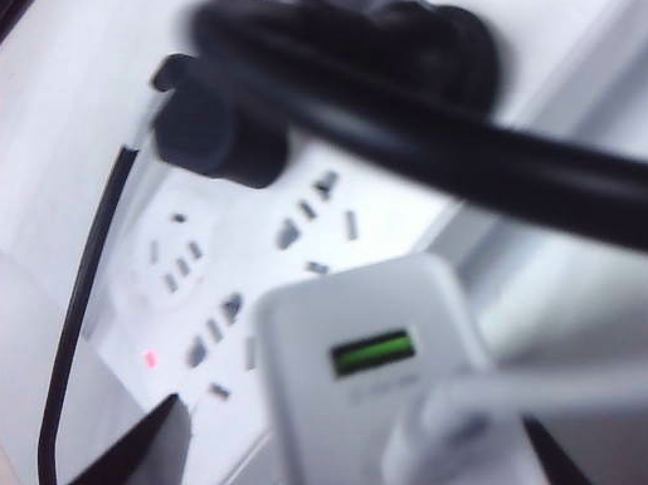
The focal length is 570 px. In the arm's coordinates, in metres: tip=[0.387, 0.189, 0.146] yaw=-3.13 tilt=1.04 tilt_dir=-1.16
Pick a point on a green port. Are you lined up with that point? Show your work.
Green port: at (374, 352)
Where the gripper would land, going straight down: (343, 403)
Error right in the picture ~ 0.011 m
Error up in the picture ~ 0.007 m
Picture right, in the arm's axes = (cos(yaw), sin(yaw)) = (cos(-3.13), sin(-3.13)) = (-1.000, -0.012)
Picture up, in the arm's axes = (-sin(yaw), cos(yaw)) = (0.012, -1.000)
Move = error right * picture right + error up * picture up = 0.011 * (-1.000, -0.012) + 0.007 * (0.012, -1.000) = (-0.011, -0.007) m
Goal = tip + move = (0.387, 0.189) + (-0.011, -0.007) = (0.376, 0.182) m
Length of the move = sqrt((-0.011)**2 + (-0.007)**2) = 0.013 m
Lined up (within 0.02 m)? 0.013 < 0.02, so yes
